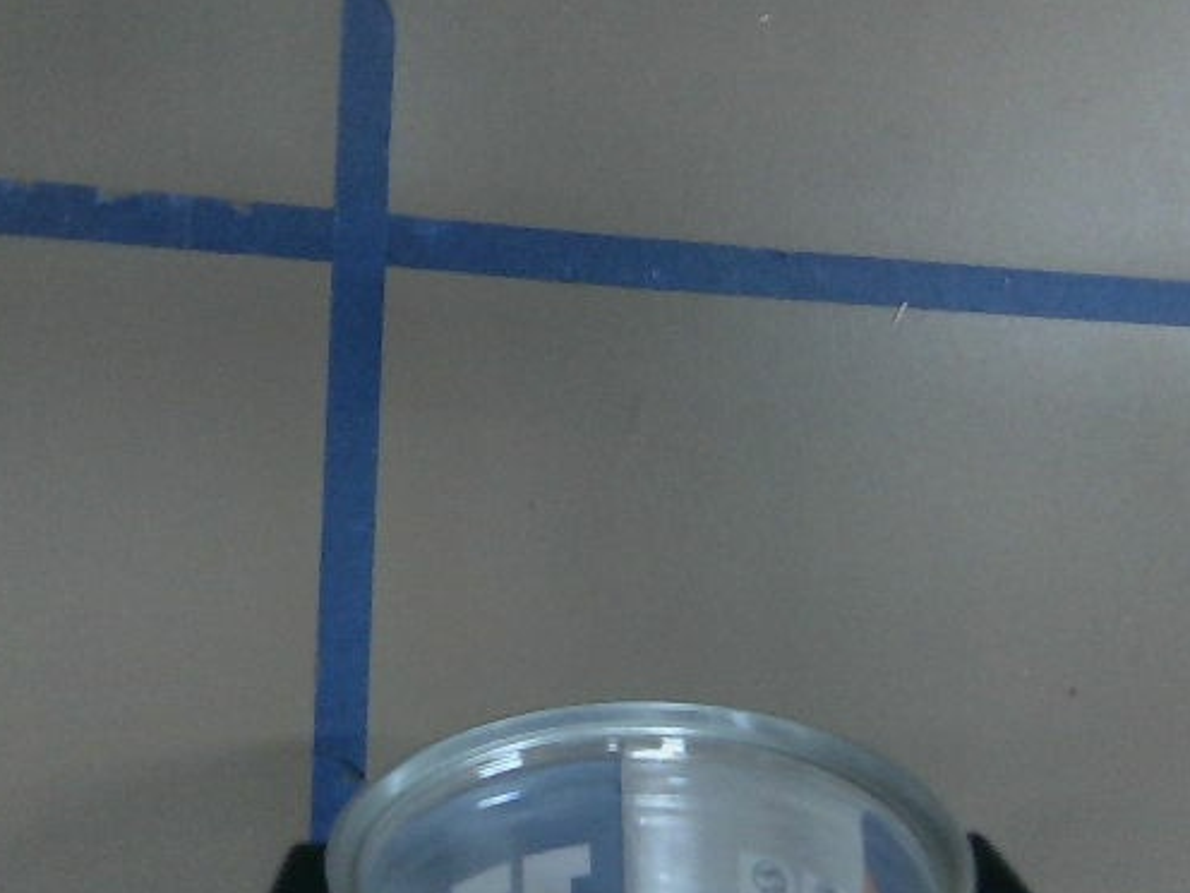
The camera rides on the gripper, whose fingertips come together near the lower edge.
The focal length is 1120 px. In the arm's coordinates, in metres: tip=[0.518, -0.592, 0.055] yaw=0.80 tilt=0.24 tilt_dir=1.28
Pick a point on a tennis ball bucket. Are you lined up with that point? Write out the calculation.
Tennis ball bucket: pixel (632, 877)
Where the gripper would land: (619, 864)
Gap right in the picture: about 0.002 m
Gap up in the picture: about -0.002 m
Picture right, in the arm's axes = (cos(yaw), sin(yaw)) = (cos(0.80), sin(0.80)) = (0.697, 0.717)
Picture up, in the arm's axes = (-sin(yaw), cos(yaw)) = (-0.717, 0.697)
Move = gap right * picture right + gap up * picture up = 0.002 * (0.697, 0.717) + (-0.002) * (-0.717, 0.697) = (0.003, 0.000) m
Goal = tip + move = (0.518, -0.592) + (0.003, 0.000) = (0.521, -0.592) m
Length of the move = sqrt(0.003^2 + 0.000^2) = 0.003 m
Lined up (within 0.02 m)? 0.003 < 0.02, so yes
